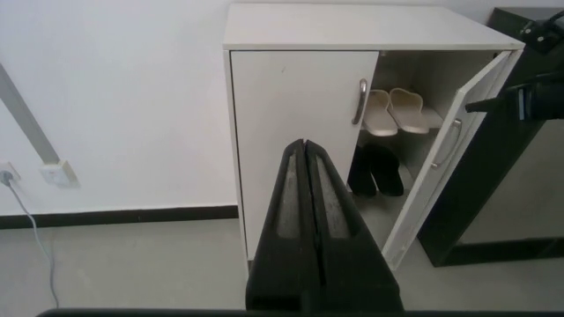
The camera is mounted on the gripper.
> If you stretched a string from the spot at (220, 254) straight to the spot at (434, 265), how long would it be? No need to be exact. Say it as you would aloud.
Eighty-two centimetres.
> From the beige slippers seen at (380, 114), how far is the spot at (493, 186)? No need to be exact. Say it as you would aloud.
Forty centimetres.
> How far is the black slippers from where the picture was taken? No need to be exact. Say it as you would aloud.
Ninety centimetres.
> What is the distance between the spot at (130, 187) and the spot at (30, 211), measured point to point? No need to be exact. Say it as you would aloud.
Forty-three centimetres.
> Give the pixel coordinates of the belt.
Not visible.
